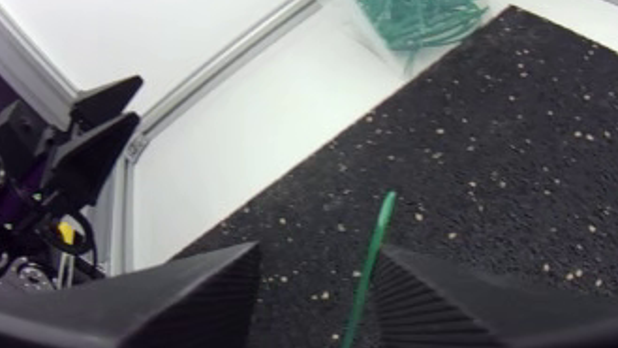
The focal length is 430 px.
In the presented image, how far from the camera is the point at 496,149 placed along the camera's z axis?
0.336m

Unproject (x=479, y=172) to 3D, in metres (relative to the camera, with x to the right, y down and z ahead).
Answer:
(0.141, 0.000, 0.333)

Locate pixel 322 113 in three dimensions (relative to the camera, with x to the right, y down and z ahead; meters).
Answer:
(0.016, -0.074, 0.524)

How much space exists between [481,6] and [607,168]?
0.254 m

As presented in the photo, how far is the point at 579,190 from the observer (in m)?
0.271

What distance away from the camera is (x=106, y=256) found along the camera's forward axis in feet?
1.753

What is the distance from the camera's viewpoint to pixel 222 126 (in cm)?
64.5

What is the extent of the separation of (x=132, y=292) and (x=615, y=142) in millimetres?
343

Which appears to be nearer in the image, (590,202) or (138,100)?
(590,202)

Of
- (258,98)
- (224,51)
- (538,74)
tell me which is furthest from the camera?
(224,51)

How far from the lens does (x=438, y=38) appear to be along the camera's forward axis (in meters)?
0.446

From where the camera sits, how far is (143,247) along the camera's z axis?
0.560m

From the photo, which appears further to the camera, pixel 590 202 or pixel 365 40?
pixel 365 40

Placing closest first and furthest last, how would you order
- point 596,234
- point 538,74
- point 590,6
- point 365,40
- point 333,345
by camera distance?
1. point 596,234
2. point 333,345
3. point 538,74
4. point 590,6
5. point 365,40

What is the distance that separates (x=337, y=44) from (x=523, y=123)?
350 millimetres

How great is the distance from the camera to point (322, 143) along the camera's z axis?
48.7 centimetres

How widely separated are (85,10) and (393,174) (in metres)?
0.607

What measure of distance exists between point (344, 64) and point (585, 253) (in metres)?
0.408

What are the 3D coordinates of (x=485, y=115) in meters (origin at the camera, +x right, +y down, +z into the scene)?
(0.162, -0.052, 0.365)

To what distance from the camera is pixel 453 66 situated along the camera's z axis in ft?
1.404

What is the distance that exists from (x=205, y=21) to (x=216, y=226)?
1.393 ft

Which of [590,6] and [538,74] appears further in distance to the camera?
[590,6]

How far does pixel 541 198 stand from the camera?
287 millimetres
